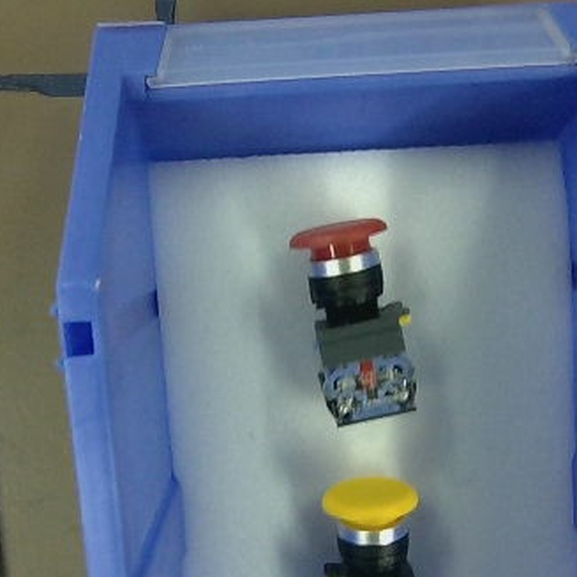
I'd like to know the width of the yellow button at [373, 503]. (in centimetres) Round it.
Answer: 4
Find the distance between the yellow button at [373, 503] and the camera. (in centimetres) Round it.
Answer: 34
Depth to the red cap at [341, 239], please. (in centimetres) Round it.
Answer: 32
